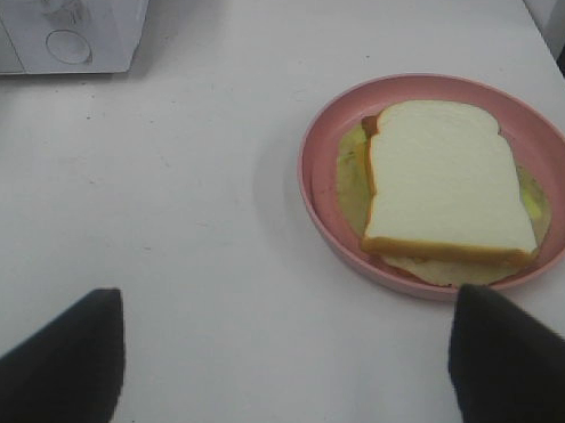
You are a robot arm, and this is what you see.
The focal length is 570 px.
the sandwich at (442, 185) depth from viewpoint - 15 inches
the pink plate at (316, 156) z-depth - 18 inches
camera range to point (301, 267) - 16 inches
